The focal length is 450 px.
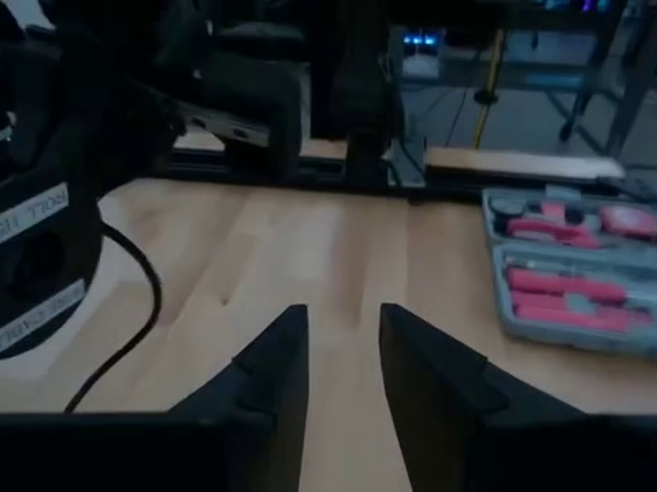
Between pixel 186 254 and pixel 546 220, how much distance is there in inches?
16.52

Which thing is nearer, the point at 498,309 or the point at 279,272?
the point at 498,309

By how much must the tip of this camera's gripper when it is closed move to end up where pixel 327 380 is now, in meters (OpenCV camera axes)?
(-0.005, 0.091, 0.255)

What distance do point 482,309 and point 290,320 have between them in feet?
1.250

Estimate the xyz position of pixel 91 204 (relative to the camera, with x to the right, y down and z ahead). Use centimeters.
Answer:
(-8.7, -1.5, 15.8)

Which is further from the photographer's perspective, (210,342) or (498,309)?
(498,309)

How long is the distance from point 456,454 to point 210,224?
1.696 feet

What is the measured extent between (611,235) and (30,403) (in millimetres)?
599

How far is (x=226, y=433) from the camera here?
39 mm

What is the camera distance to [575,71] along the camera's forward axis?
2.674 metres

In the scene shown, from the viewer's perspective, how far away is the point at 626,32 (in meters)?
2.578

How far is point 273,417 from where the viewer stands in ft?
0.192

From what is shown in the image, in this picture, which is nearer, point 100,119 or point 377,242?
point 100,119

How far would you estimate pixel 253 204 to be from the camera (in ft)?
1.950

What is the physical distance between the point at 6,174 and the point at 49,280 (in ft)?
0.123

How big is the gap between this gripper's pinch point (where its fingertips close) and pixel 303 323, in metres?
0.020

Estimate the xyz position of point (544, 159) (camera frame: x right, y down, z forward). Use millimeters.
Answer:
(332, -134, 707)

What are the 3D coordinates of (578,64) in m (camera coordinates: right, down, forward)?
(1.488, -1.084, 2.740)

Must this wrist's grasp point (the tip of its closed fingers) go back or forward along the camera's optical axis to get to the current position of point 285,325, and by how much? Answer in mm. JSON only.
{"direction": "back", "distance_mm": 19}

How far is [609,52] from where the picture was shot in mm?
2632

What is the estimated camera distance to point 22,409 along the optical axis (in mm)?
330

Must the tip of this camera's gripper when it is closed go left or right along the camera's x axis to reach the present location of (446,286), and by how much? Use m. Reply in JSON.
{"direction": "right", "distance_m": 0.117}

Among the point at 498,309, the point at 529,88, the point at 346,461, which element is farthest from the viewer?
the point at 529,88

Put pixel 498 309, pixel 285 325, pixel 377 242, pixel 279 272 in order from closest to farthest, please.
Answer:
pixel 285 325 < pixel 498 309 < pixel 279 272 < pixel 377 242

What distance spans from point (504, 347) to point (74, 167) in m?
0.364

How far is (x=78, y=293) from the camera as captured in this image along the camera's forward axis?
161 mm

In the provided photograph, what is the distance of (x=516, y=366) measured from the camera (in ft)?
1.260
